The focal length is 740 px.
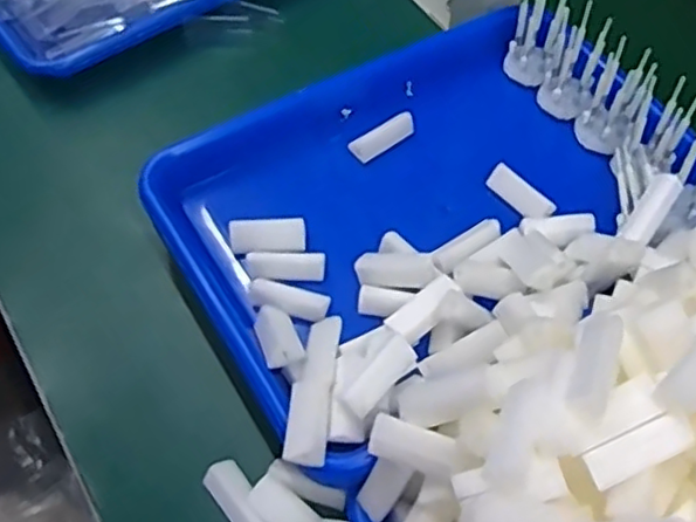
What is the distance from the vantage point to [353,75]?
1.732 feet

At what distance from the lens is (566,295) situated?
413 mm

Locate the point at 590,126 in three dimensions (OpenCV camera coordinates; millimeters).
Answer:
(169, -93, 510)

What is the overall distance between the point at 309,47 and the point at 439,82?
0.14 meters

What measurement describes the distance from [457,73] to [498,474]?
1.130 ft

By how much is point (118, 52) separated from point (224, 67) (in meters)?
0.08

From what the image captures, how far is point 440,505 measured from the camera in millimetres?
340

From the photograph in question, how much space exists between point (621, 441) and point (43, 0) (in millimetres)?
548

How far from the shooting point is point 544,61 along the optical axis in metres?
0.54

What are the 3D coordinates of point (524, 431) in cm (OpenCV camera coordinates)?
(7.3, 7.0, 29.8)

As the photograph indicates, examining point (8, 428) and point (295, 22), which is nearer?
point (295, 22)

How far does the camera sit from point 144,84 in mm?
616

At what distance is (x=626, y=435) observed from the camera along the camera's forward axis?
0.974ft

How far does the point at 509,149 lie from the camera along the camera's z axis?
1.735 ft

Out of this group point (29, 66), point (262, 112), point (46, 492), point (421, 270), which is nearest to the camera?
point (421, 270)

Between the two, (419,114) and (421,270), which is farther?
(419,114)

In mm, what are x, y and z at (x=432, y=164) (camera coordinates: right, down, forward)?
(60, -68, 520)

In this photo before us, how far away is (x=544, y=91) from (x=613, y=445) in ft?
1.03

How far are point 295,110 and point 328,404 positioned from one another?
22.0cm

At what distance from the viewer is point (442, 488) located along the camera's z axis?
1.105 ft

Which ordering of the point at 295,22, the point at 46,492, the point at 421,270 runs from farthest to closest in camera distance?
1. the point at 46,492
2. the point at 295,22
3. the point at 421,270

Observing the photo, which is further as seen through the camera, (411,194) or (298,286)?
(411,194)

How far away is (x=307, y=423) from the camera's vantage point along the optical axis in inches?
14.67
